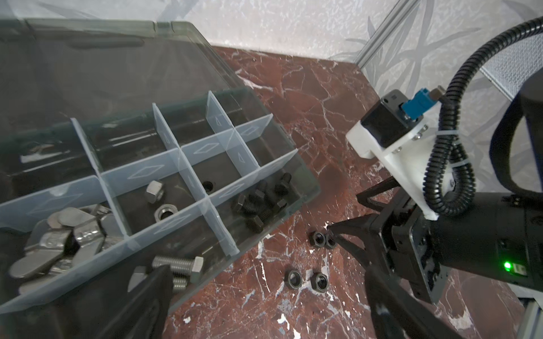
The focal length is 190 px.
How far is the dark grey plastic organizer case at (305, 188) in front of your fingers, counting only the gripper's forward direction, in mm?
around 190 millimetres

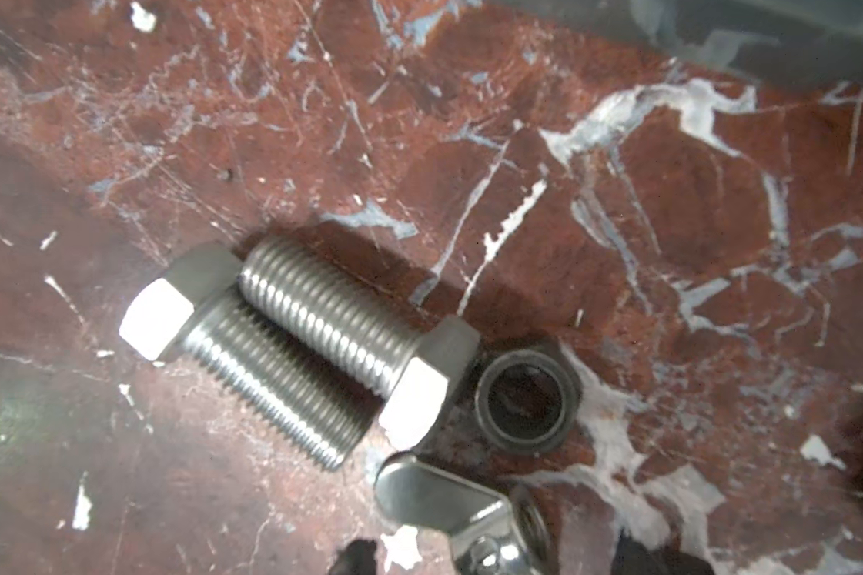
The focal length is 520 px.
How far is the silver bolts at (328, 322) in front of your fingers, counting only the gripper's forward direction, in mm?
around 26 millimetres

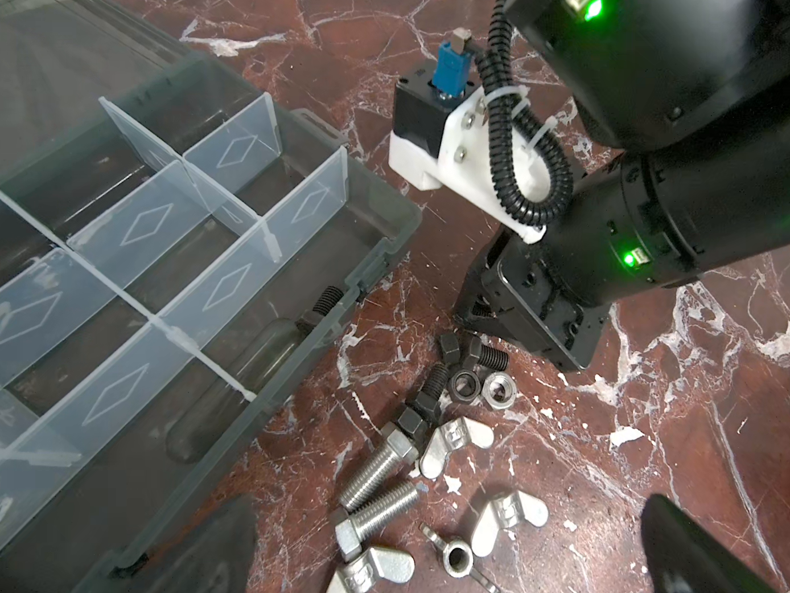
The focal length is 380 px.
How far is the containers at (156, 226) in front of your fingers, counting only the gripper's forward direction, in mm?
around 176 millimetres

